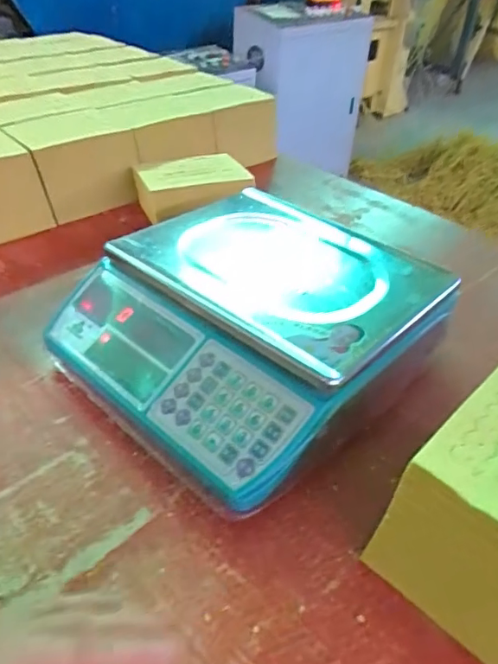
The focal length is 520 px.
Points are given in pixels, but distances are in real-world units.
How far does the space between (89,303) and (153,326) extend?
0.265ft

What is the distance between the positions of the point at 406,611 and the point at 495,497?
4.50 inches

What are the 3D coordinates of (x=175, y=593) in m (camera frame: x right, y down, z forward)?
(-0.051, 0.183, 0.365)

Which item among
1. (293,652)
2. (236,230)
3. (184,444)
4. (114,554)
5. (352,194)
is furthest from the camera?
(352,194)

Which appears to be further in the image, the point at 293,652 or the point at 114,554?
the point at 114,554

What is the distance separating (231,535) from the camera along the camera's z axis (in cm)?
40.3

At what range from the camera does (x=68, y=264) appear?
727mm

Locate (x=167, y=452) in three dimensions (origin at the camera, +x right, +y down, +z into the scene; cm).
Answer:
(-6.8, 10.0, 43.5)

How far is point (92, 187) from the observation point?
2.671ft

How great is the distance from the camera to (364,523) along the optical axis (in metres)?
0.42

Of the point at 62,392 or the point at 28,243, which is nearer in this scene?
the point at 62,392

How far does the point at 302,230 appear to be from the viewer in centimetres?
63.9

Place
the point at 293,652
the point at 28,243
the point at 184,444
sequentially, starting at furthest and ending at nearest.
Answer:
the point at 28,243
the point at 184,444
the point at 293,652

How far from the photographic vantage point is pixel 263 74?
254.0cm

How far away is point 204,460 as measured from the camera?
0.41m

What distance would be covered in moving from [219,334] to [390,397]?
181 mm

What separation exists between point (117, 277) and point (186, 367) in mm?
140

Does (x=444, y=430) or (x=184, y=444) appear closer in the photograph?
(x=444, y=430)

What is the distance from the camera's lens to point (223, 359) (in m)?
0.45

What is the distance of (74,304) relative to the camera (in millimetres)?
532

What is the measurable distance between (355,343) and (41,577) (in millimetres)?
295

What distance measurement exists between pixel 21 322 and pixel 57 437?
19.6 cm

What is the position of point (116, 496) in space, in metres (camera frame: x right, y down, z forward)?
(-0.108, 0.134, 0.426)
